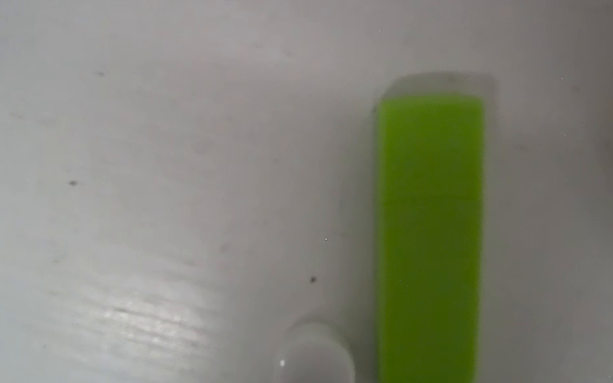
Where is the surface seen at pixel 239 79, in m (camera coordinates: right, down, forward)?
(-0.012, -0.018, 0.076)

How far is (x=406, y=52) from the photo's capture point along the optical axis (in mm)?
75

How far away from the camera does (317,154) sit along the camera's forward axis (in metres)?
0.08

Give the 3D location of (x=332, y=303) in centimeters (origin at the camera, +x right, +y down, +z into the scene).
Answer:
(0.5, 2.0, 8.5)

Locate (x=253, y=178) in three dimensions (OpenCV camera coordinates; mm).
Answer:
(-10, -2, 80)

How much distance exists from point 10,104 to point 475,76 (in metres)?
0.08

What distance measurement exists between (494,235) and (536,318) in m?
0.02

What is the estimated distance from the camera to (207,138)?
7.8 centimetres

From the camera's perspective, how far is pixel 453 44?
0.07 m

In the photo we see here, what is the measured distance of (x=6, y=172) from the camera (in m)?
0.08

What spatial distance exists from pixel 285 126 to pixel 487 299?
0.05 metres

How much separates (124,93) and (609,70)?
8.2 cm

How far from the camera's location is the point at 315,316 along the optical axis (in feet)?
0.28

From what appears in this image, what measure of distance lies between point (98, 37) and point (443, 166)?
61mm

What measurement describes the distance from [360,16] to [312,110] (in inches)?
0.64

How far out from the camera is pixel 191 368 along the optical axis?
0.09 metres

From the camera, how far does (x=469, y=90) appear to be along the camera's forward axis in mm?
77

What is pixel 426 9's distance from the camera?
7.4cm
